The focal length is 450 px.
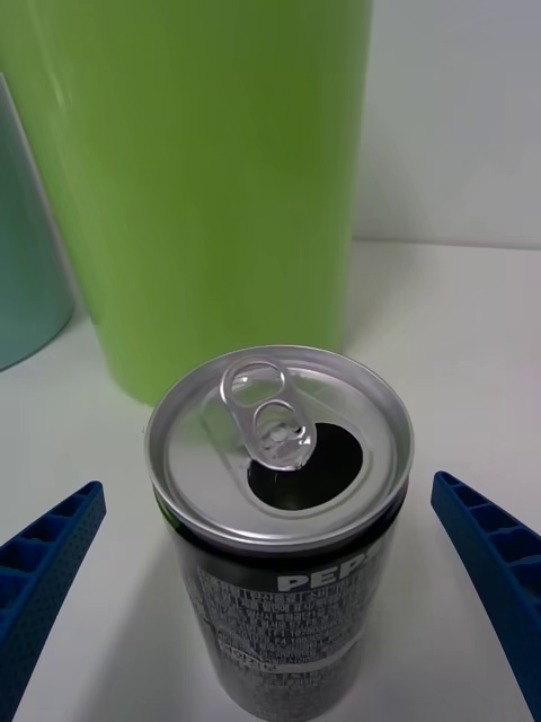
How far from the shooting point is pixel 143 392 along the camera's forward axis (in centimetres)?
23.3

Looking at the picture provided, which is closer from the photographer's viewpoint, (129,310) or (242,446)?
(242,446)

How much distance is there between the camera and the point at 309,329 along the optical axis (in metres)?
0.220

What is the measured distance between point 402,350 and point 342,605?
206mm

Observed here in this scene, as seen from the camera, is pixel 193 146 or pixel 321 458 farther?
pixel 193 146

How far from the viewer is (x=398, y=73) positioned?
320 millimetres

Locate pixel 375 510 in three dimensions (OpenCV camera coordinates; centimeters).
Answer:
(1.8, 2.4, 7.3)

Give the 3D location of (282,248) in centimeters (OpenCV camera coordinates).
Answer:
(0.7, -4.8, 18.5)

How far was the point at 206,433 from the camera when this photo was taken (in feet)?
0.296

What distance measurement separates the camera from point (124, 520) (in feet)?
0.613

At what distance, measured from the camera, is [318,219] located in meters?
0.188

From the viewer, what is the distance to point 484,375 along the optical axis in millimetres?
251

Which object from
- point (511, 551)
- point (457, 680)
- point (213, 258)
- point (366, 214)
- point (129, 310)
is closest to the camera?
point (511, 551)

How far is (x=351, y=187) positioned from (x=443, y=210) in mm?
208

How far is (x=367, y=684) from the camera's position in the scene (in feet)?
0.450

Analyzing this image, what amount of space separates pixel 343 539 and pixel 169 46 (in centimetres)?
14.5

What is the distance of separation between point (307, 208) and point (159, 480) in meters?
0.137

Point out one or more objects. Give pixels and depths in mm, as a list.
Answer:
- can (281, 507): 77 mm
